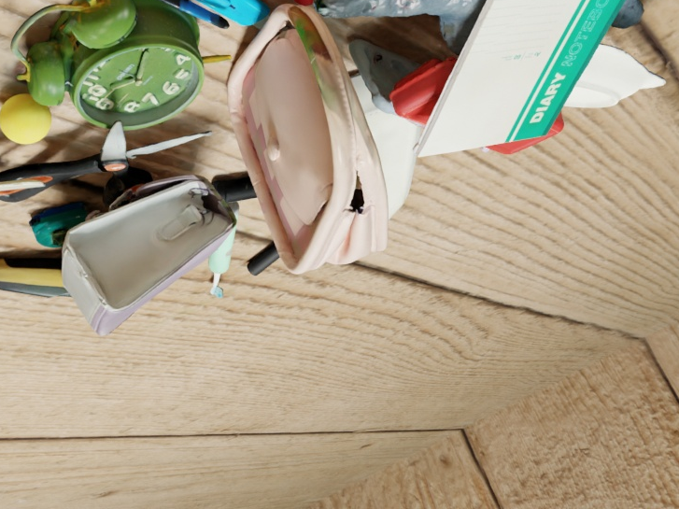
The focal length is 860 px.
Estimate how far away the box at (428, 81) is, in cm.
80.1
